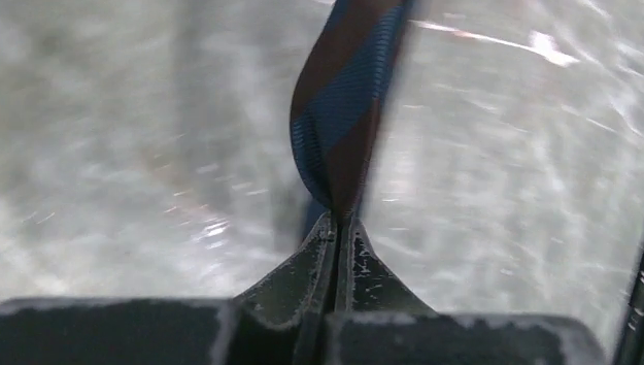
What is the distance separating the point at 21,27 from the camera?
21.9cm

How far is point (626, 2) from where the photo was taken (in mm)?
277

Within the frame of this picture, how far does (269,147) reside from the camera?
0.830 feet

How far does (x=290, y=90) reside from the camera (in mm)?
249

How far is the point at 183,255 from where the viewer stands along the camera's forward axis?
256 millimetres

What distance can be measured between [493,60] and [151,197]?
8.48 inches

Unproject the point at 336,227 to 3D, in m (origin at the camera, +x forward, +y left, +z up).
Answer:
(0.128, -0.004, -0.013)

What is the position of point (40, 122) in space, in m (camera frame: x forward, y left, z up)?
(0.229, 0.137, 0.030)

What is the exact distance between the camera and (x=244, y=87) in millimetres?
244

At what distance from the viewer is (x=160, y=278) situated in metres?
0.256

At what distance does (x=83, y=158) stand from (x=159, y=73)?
57 millimetres

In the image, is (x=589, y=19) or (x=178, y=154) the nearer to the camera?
(x=178, y=154)

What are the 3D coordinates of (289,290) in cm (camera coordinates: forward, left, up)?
(8.5, 0.6, -2.0)

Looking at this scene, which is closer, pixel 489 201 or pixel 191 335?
pixel 191 335

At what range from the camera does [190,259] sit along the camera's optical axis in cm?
25.7

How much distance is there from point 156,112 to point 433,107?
0.157 meters

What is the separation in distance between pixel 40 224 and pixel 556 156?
1.019 ft

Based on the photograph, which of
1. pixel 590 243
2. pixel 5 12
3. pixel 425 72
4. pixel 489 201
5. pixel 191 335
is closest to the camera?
pixel 191 335

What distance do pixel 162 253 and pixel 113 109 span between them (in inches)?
3.15

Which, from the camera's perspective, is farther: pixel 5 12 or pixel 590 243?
pixel 590 243

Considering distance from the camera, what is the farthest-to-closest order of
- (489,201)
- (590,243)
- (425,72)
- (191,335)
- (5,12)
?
(590,243)
(489,201)
(425,72)
(5,12)
(191,335)

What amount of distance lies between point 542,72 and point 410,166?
0.354 ft

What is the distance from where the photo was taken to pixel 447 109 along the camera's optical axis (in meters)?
0.268
